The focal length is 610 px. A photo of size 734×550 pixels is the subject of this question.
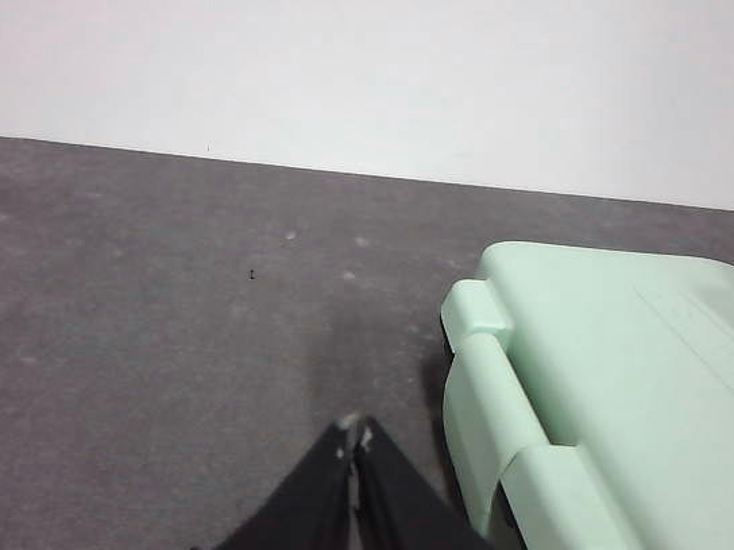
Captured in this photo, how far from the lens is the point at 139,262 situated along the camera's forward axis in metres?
0.453

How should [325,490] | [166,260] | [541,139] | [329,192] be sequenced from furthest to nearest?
[541,139], [329,192], [166,260], [325,490]

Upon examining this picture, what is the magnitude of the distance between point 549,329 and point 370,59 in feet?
1.539

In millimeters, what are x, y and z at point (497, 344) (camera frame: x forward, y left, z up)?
(280, -59, -32)

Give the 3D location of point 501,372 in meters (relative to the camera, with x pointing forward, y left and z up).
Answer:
(0.261, -0.057, -0.042)

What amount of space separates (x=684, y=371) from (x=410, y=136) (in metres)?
0.501

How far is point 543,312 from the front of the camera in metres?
0.286

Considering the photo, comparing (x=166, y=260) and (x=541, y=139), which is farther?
(x=541, y=139)

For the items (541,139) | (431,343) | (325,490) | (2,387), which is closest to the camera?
(325,490)

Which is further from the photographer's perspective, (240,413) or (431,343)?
(431,343)

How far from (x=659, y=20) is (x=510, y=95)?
168mm

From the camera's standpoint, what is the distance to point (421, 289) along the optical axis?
0.480m

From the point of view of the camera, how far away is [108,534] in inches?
9.75

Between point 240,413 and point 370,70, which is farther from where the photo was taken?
point 370,70

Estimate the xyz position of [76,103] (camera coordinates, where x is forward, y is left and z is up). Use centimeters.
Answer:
(65.1, 30.7, 18.2)

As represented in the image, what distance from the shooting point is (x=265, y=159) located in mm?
701

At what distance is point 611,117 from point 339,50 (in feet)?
1.057

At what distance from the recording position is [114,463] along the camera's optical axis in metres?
0.281

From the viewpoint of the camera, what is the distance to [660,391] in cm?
23.7

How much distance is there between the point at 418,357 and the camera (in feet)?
1.292

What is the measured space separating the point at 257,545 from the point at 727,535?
15.4 cm

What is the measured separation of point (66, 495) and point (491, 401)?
0.609 ft

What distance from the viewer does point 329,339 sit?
1.306 ft
